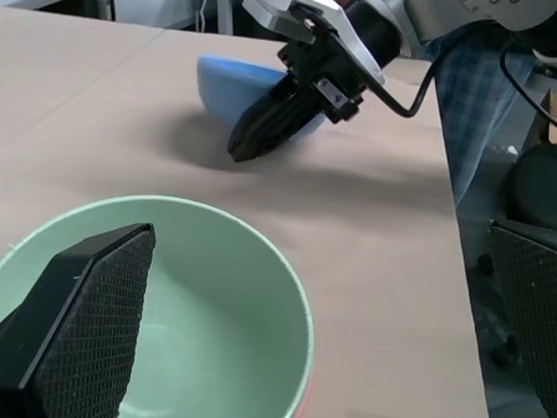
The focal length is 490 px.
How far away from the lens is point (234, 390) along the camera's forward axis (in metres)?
0.228

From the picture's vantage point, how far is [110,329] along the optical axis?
0.078 meters

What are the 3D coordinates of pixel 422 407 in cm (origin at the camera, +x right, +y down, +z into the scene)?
(7.2, 9.9, 24.7)

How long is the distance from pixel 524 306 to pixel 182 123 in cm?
41.7

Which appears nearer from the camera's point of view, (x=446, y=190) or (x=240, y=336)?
(x=240, y=336)

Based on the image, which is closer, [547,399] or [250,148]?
[547,399]

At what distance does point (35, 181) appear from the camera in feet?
1.262

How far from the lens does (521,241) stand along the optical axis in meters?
0.089

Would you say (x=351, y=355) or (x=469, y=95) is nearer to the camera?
(x=351, y=355)

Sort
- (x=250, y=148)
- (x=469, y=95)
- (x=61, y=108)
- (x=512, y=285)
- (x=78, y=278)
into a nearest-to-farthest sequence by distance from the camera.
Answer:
(x=78, y=278) → (x=512, y=285) → (x=250, y=148) → (x=61, y=108) → (x=469, y=95)

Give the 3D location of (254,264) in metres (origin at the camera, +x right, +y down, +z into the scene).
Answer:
(-0.012, 0.027, 0.239)

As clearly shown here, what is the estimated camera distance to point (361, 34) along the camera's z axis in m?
0.335

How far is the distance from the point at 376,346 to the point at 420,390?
1.28 inches

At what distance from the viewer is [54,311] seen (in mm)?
66

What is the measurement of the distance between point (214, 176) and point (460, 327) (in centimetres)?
21.8

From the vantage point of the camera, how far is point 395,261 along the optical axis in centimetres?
33.2

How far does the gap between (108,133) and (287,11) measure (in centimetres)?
22.8

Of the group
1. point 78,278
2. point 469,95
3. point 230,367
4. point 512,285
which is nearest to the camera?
point 78,278

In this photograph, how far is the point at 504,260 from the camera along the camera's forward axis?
9.6cm

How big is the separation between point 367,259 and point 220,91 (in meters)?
0.182

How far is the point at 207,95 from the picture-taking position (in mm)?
412

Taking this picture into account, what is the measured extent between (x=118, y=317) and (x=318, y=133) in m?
0.402

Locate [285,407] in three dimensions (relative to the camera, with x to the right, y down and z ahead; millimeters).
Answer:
(3, 76, 189)
